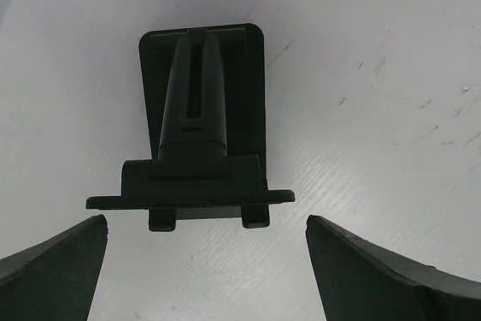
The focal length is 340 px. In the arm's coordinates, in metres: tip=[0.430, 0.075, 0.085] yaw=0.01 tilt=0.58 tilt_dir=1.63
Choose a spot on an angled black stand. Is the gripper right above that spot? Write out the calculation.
Angled black stand: at (202, 72)
Where the gripper would land: (211, 177)
Gap right in the picture ≈ -0.001 m
Gap up in the picture ≈ 0.064 m
Picture right, in the arm's axes = (cos(yaw), sin(yaw)) = (cos(0.01), sin(0.01)) = (1.000, 0.010)
Picture up, in the arm's axes = (-sin(yaw), cos(yaw)) = (-0.010, 1.000)
Move = gap right * picture right + gap up * picture up = -0.001 * (1.000, 0.010) + 0.064 * (-0.010, 1.000) = (-0.002, 0.064) m
Target = tip + move = (0.430, 0.075) + (-0.002, 0.064) = (0.428, 0.139) m
Distance to move = sqrt((-0.002)^2 + 0.064^2) = 0.064 m
Lined up (within 0.02 m)? 0.064 >= 0.02, so no
